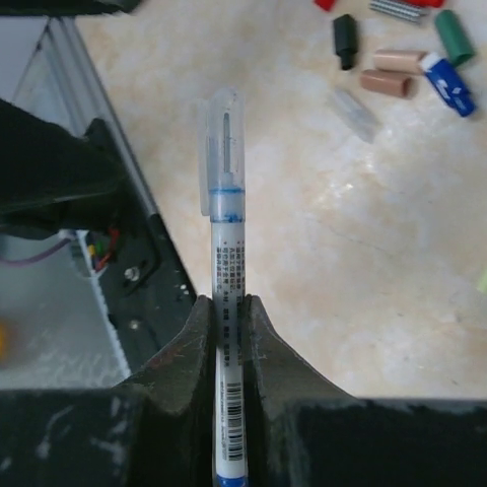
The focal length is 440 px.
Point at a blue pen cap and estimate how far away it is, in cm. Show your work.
Position in the image: (437, 70)
Edge pixels: (428, 55), (470, 114)
Span in the image = sqrt((470 - 428)^2 + (114 - 55)^2) = 72 px
Real span: about 4.2 cm
Depth = focal length * real span / span in the image = 440 * 4.2 / 72 = 25.7 cm
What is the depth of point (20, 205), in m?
0.170
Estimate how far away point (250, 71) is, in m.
0.350
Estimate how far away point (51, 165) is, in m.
0.176
